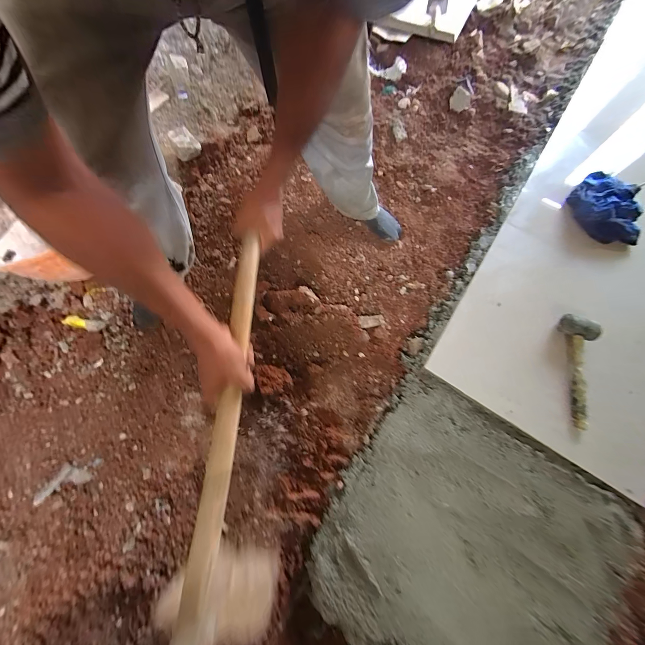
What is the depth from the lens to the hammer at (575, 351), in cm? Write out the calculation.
Opposite edges: (591, 320), (574, 427)
Physical size parallel to the image plane ≈ 29.1 cm
Apparent size = √((591 - 574)² + (427 - 320)²) = 108 px
Focal length ≈ 280 px
Distance = focal length × physical size / apparent size = 280 × 29.1 / 108 = 75.4 cm
